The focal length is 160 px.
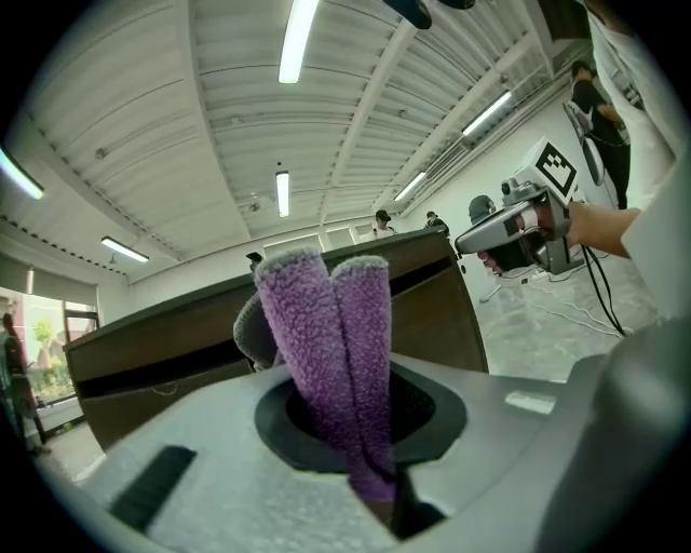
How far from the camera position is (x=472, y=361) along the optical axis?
0.271 m

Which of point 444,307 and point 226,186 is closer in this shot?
point 444,307

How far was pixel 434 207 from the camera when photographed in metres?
4.404

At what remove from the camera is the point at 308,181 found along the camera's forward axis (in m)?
2.863

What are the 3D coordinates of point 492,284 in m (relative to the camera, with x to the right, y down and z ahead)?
(2.087, 0.155, 1.929)

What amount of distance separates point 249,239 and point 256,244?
26.0 centimetres

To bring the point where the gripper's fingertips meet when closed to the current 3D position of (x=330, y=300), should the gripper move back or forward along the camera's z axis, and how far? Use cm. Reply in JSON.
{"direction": "back", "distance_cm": 3.2}

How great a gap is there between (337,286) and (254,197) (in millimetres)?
3409

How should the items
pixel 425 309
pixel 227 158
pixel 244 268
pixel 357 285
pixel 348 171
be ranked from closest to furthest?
pixel 357 285 < pixel 425 309 < pixel 227 158 < pixel 348 171 < pixel 244 268

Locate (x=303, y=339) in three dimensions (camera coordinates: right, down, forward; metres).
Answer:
(-0.022, 0.031, 0.073)

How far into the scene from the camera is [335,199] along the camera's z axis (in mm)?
3830

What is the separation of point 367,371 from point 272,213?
13.055 feet

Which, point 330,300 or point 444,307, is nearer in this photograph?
point 330,300

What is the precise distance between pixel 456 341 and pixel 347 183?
3.776 meters

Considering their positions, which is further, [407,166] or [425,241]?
[407,166]

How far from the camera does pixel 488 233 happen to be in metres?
0.159

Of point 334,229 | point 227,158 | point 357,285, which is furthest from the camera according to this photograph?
point 334,229

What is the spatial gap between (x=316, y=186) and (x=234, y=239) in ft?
7.748

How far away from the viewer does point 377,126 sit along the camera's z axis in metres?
2.051

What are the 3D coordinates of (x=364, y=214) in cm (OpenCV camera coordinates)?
(46.6, -188.2, 495.6)

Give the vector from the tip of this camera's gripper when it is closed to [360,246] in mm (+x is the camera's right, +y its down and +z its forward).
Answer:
(7, -93, 123)

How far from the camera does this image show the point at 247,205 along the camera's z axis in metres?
2.742

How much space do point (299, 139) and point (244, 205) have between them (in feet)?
5.442

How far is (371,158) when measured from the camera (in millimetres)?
2776

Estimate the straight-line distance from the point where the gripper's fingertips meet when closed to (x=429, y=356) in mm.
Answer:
198

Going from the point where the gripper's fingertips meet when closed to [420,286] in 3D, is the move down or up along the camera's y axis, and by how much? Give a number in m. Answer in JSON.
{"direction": "up", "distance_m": 0.032}

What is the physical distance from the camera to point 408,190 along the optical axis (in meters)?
3.864
